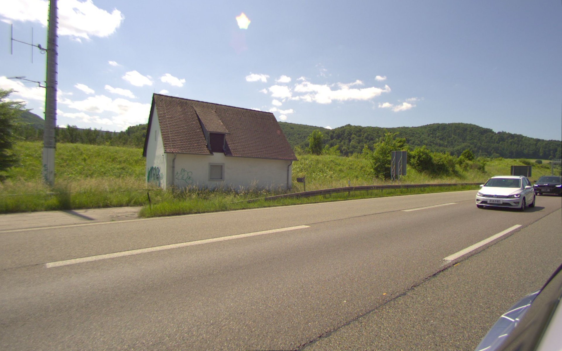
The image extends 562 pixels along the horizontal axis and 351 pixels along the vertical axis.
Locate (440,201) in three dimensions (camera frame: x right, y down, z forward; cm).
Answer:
(931, 158, 1659)

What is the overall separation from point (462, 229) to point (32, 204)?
640 inches

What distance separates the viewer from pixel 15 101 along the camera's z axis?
16634 millimetres

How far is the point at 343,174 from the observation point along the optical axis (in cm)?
3318

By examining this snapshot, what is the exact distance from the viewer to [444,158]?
4137 cm

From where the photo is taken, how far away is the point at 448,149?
44129 millimetres

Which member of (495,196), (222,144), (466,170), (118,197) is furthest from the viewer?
(466,170)

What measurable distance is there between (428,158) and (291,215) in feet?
115

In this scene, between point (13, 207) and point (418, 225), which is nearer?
point (418, 225)

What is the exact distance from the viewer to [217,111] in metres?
23.1

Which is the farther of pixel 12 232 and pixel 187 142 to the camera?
pixel 187 142

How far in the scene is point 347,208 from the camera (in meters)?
12.9

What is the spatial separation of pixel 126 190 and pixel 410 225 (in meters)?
14.3

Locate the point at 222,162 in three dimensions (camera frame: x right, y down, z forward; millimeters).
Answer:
(-3898, -649, 20576)

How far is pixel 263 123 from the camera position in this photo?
24.9 m

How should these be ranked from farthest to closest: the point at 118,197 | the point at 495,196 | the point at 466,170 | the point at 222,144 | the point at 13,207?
the point at 466,170 > the point at 222,144 > the point at 118,197 > the point at 495,196 > the point at 13,207

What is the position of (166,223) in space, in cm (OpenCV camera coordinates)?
(-339, 150, 891)

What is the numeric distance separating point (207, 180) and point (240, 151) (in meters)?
3.14

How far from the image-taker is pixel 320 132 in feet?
145

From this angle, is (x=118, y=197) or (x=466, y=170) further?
(x=466, y=170)

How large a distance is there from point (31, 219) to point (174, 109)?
12.5 metres

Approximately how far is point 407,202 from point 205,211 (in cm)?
1067

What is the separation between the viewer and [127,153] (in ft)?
94.4
